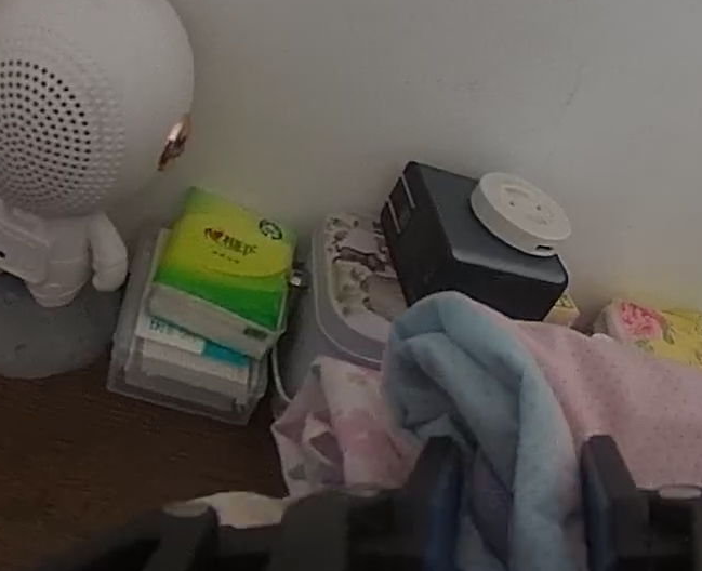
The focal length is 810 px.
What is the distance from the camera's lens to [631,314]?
34.6 cm

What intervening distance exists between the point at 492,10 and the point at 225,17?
0.096 metres

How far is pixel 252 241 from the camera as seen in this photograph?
0.997ft

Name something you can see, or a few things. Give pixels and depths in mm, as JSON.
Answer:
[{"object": "green tissue pack", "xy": [227, 260], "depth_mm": 290}, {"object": "white astronaut-shaped speaker", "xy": [60, 157], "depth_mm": 221}]

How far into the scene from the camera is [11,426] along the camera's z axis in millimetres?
249

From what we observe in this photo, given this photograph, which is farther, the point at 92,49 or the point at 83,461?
the point at 83,461

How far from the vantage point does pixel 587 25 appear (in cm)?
27.6

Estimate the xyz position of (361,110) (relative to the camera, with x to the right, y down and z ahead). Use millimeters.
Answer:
(3, -65, 297)

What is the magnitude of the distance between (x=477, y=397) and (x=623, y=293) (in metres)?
0.228

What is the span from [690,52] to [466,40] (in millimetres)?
89

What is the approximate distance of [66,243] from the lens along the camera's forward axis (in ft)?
0.869

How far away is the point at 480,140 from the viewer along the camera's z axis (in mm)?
306

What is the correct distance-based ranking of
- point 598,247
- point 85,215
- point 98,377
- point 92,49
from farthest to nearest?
point 598,247 > point 98,377 > point 85,215 > point 92,49

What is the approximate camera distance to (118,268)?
0.277 m

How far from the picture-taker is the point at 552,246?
28.8 centimetres

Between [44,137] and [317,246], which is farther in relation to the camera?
[317,246]

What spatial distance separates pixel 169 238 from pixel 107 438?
0.075 meters

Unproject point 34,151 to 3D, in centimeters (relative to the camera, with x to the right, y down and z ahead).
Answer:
(-9.4, -3.7, 22.0)
